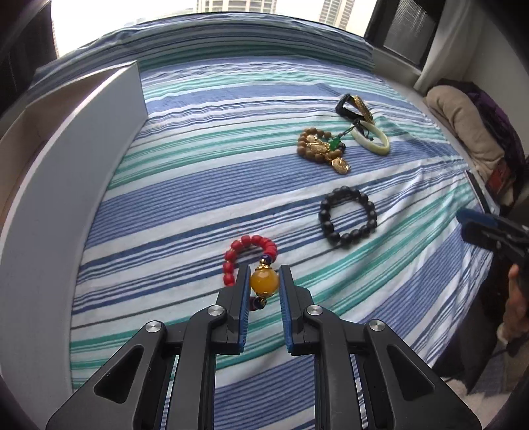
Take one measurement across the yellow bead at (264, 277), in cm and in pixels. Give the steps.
Actual size ~ 1.7 cm
Edge pixels: (264, 267), (264, 297)
Size in pixels = 297 - 267 = 30 px
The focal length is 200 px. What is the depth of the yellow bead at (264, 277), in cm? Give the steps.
Depth = focal length * actual size / size in pixels = 200 * 1.7 / 30 = 11.3 cm
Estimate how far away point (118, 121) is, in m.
0.18
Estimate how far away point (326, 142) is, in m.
0.27
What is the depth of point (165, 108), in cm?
26.6
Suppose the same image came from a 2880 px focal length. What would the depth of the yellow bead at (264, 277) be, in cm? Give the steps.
Depth = focal length * actual size / size in pixels = 2880 * 1.7 / 30 = 163.2 cm
